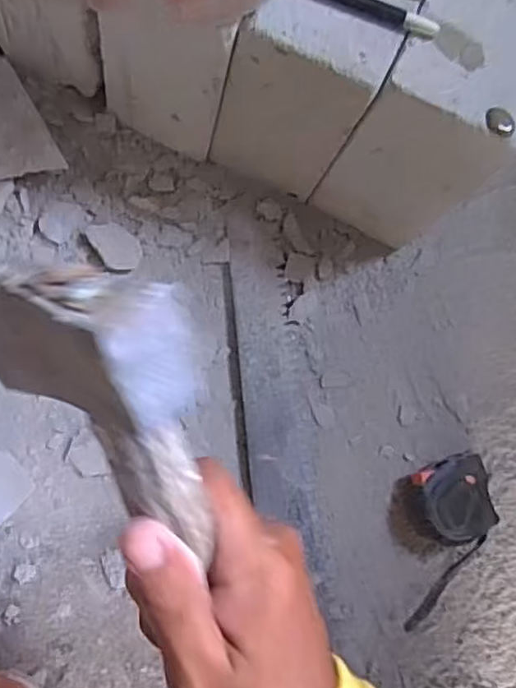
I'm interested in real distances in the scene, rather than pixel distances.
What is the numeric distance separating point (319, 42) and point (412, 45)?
0.061 metres

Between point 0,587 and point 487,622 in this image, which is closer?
point 0,587

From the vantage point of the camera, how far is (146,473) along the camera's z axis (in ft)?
0.715

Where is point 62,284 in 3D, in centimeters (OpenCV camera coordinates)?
(-5.9, -1.8, 18.8)

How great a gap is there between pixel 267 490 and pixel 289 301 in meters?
0.169

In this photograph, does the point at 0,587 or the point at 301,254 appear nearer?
the point at 0,587

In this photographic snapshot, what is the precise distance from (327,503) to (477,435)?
0.156 metres

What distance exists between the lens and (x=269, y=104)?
0.539m

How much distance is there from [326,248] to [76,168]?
0.790 ft

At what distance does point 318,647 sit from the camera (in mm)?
269

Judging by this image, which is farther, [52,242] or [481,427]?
[481,427]

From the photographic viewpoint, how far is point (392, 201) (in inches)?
21.15

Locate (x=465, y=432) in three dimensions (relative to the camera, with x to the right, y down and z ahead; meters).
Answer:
(0.188, 0.081, 0.608)

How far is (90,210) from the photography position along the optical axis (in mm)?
568

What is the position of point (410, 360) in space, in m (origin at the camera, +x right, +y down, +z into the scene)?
(0.139, 0.015, 0.609)

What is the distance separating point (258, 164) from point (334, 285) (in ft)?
0.433

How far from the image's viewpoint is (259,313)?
0.576m

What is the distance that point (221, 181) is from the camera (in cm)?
58.6

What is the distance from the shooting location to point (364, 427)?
1.940ft

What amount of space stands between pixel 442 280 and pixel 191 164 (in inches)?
10.22

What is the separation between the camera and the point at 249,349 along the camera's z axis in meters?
0.571
